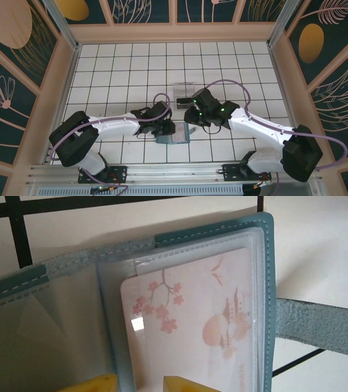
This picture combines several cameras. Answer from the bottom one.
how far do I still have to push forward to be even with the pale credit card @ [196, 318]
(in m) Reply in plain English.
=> Something like 0.019 meters.
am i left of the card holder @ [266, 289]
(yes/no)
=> Yes
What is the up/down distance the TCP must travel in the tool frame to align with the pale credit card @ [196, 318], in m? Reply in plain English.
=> I'd say 0.015 meters up.
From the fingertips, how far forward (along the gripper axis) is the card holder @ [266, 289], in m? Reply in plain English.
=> Close to 0.042 meters.
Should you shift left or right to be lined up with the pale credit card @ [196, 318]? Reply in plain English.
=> My answer: right.
